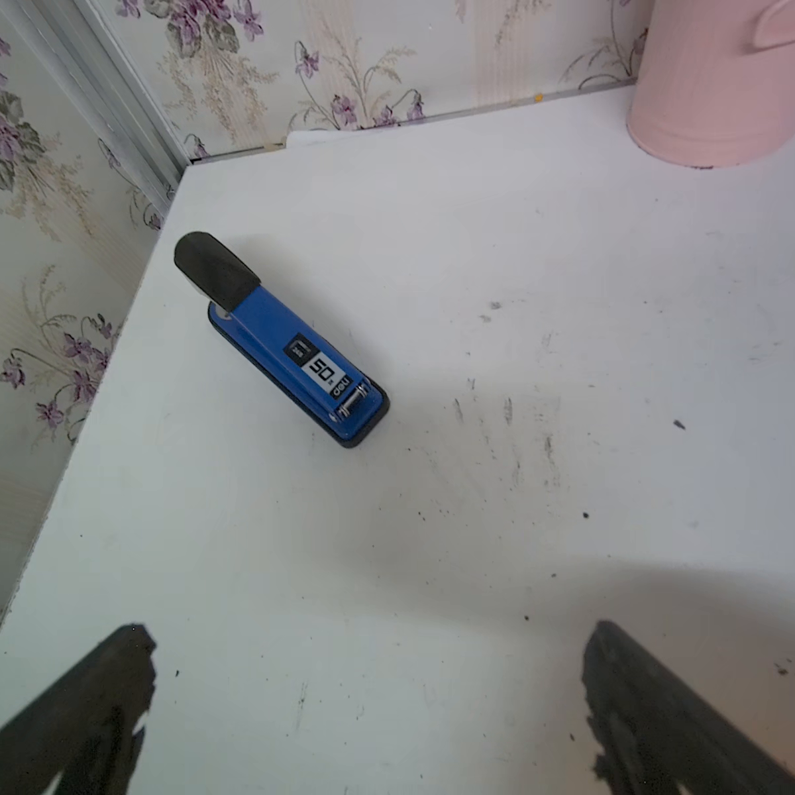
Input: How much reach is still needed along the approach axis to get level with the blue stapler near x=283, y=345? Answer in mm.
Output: 154 mm
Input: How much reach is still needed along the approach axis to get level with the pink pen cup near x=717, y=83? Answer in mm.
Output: 206 mm
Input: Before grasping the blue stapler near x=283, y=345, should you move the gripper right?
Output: No
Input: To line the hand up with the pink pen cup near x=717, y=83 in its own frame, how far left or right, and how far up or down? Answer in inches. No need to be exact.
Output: 7 in to the right, then 5 in up
